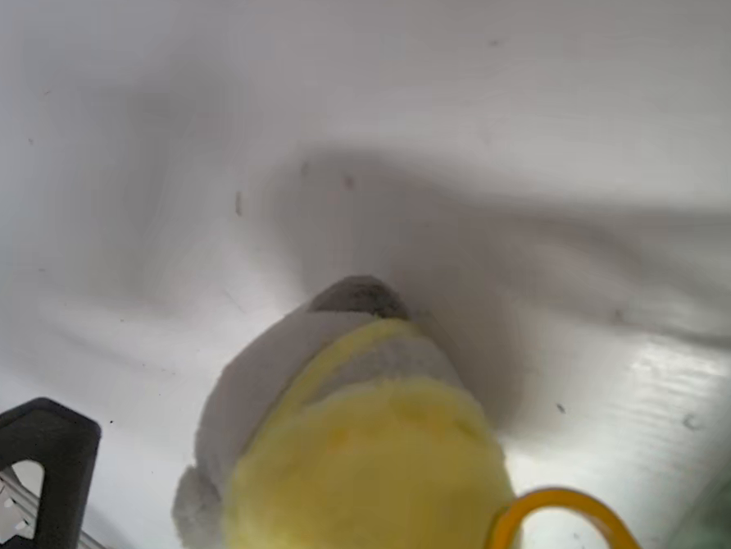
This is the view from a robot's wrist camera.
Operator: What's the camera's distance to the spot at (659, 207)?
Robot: Estimated at 9.3 centimetres.
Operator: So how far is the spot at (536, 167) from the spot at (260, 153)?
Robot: Around 7.2 centimetres.
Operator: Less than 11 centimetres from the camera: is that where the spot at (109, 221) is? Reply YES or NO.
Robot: NO
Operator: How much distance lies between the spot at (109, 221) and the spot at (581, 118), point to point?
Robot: My estimate is 17.2 centimetres.
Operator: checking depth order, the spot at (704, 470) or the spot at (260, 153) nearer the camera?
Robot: Closer: the spot at (704, 470)
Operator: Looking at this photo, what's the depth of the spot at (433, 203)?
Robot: Somewhere near 11.9 centimetres.
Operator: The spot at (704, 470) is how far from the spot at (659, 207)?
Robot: The distance is about 5.2 centimetres.
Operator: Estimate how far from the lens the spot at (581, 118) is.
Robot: Looks like 9.5 centimetres.
